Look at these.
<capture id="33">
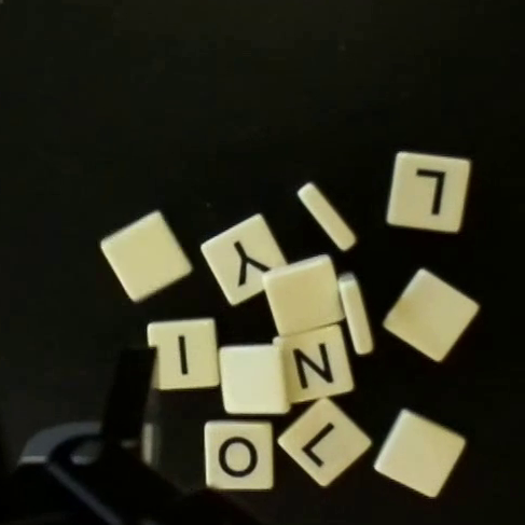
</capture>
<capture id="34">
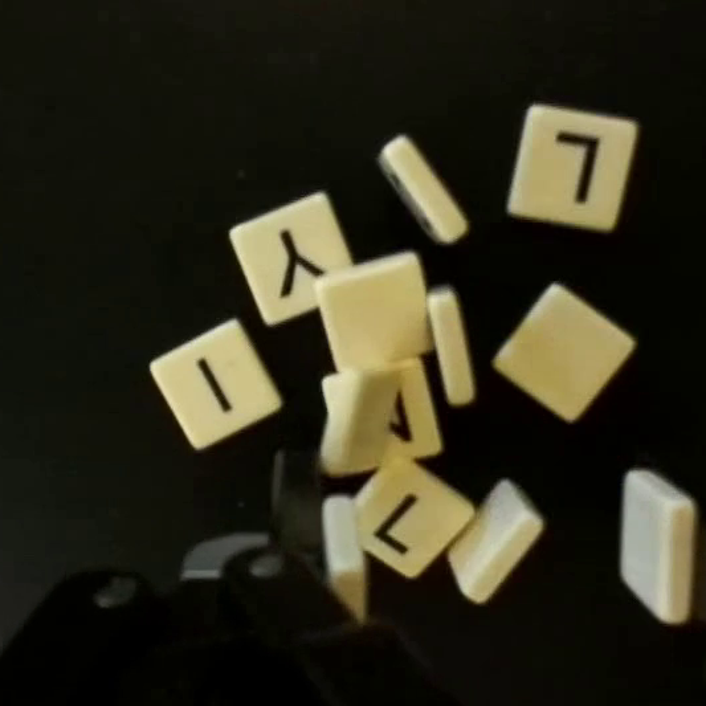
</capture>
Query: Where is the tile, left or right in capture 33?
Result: Right.
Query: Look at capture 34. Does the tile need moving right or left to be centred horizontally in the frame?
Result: Right.
